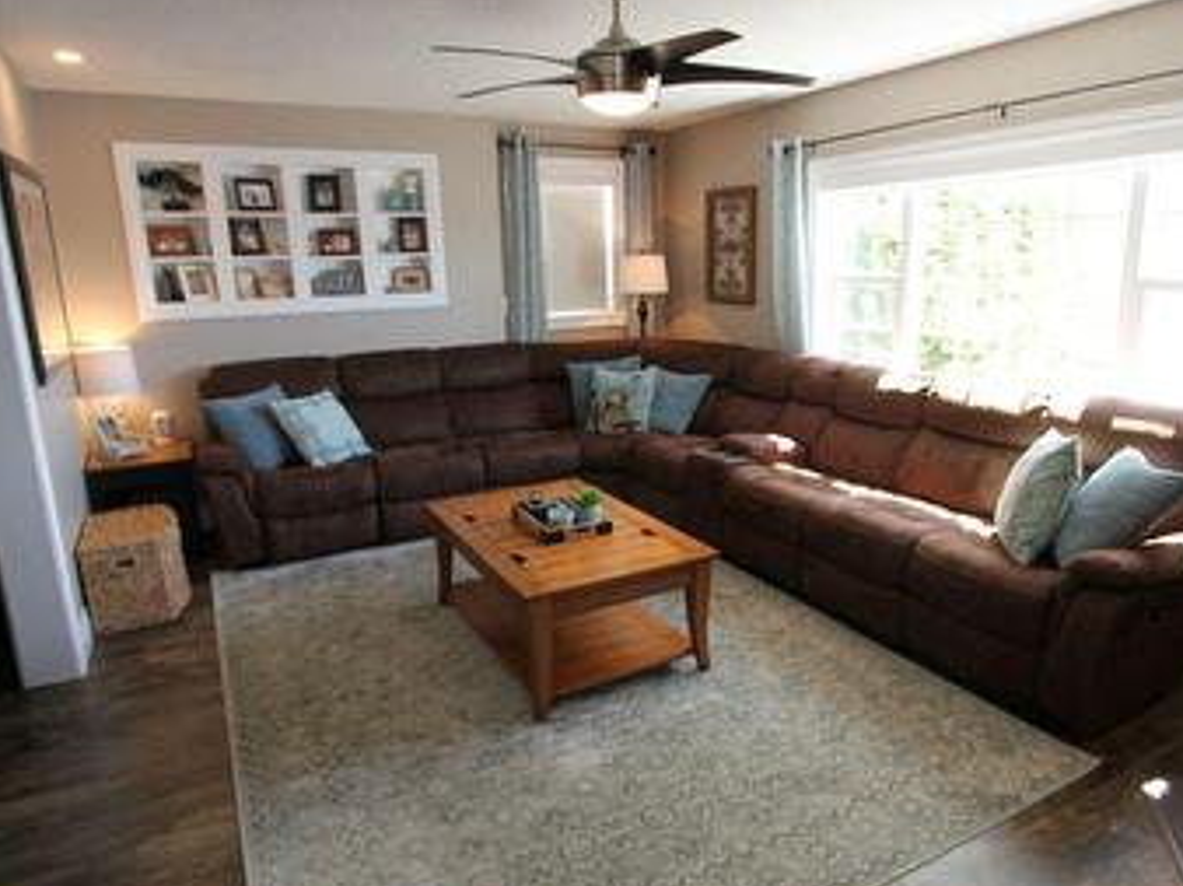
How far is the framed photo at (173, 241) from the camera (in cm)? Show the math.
Edge pixels: (146, 241), (200, 239)
Physical size ≈ 30.3 cm
Apparent size = √((200 - 146)² + (241 - 239)²) = 54 px
Focal length ≈ 810 px
Depth = focal length × physical size / apparent size = 810 × 30.3 / 54 = 454.5 cm
